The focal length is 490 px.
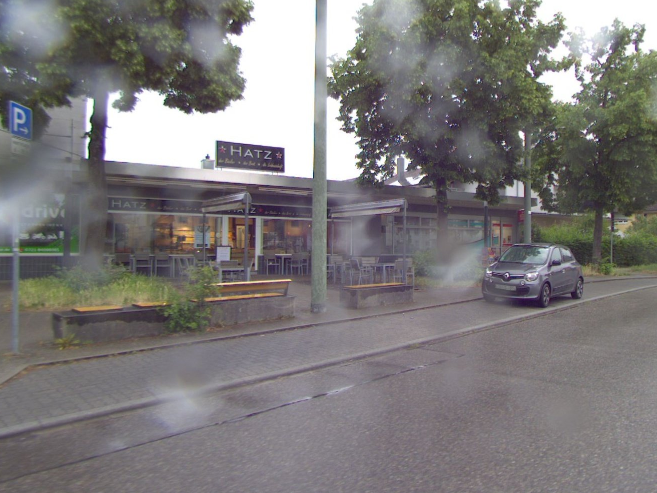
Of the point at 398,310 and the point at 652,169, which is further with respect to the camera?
the point at 652,169

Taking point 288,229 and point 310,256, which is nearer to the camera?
point 310,256

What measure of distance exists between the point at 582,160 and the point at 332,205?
12906 mm

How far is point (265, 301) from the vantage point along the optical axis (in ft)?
31.2

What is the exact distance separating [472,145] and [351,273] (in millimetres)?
6166

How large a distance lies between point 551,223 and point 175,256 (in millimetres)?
24359

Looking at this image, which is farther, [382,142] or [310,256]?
[382,142]

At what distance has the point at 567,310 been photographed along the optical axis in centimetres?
1094

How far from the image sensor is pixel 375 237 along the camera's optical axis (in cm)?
2374

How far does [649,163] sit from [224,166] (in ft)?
59.3

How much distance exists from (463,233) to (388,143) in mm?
8972

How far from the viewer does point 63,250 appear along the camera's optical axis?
15147mm

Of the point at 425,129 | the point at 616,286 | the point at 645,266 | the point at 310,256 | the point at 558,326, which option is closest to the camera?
the point at 558,326

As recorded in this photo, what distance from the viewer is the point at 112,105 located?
49.6 feet

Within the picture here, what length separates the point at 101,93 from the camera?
13386 millimetres

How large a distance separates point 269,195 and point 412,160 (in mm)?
6577

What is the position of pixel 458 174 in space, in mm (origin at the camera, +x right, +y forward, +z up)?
(4818, 17794, 2557)

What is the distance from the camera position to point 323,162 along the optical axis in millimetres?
10543

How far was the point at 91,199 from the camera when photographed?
13151 millimetres

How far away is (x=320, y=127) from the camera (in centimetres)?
1052

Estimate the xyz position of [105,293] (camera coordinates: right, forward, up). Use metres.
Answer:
(-5.13, 12.00, -1.03)

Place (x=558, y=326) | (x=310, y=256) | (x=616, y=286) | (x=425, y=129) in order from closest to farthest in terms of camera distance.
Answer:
(x=558, y=326), (x=310, y=256), (x=616, y=286), (x=425, y=129)

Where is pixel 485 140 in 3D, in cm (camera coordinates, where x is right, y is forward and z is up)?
(538, 1630, 346)
